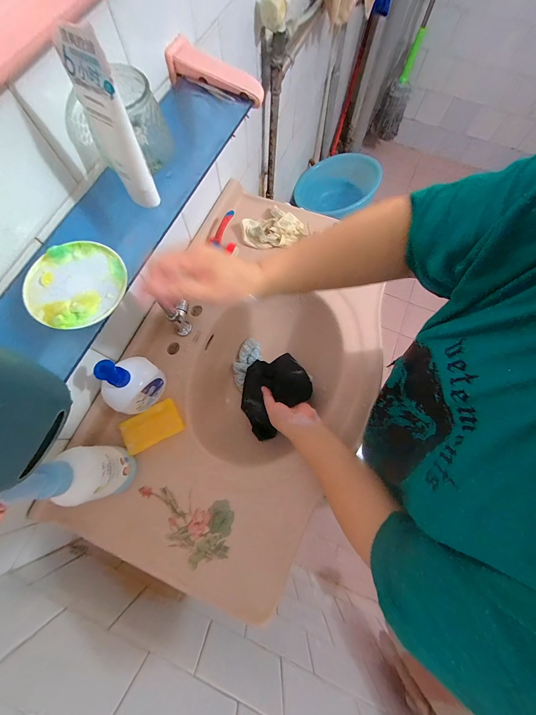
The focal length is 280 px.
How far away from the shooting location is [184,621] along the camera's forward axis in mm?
523

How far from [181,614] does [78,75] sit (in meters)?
0.782

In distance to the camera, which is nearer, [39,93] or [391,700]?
[39,93]

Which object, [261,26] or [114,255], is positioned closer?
[114,255]

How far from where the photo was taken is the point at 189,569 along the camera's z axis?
0.462 meters

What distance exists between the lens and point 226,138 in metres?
0.364

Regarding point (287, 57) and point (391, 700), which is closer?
point (391, 700)

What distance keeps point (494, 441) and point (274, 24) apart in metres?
0.749

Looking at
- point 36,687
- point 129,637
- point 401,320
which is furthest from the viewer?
point 401,320

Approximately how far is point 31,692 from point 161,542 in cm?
19.1

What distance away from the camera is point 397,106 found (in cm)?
146.3

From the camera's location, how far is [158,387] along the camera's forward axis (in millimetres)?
514

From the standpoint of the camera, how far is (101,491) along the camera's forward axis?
1.391 feet

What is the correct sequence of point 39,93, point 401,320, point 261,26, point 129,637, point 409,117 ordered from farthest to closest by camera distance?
point 409,117 → point 401,320 → point 261,26 → point 129,637 → point 39,93

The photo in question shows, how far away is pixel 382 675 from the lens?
60.4 centimetres

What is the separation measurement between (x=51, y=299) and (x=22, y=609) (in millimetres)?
473

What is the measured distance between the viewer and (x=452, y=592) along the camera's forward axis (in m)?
0.237

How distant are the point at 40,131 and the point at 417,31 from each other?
1.819 m

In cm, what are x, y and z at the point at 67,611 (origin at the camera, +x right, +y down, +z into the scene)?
(-31.9, 40.2, 44.4)

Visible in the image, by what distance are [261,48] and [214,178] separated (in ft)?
0.838

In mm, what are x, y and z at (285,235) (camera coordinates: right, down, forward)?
(39, -275, 632)

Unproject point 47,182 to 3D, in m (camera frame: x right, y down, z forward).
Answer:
(-0.237, -0.188, 0.302)

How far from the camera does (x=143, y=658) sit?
421 mm
